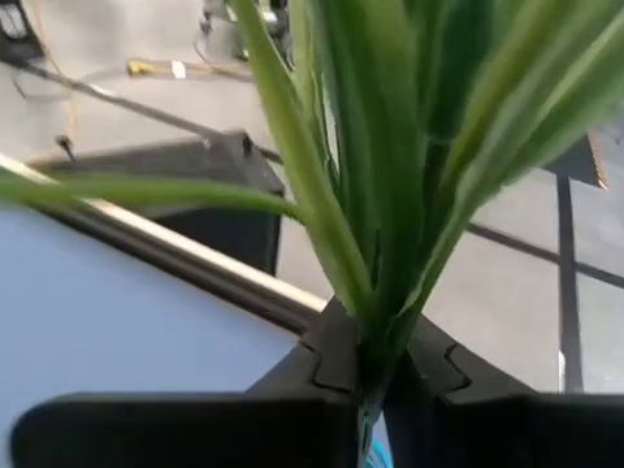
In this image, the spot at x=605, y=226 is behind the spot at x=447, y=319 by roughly 52 cm.
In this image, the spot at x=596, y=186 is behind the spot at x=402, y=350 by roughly 210 cm.
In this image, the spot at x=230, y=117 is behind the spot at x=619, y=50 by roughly 211 cm.
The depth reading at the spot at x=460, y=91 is 7 cm.
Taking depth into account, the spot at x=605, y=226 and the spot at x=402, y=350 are 231 cm apart.
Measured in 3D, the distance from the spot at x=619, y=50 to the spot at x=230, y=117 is 223 cm.
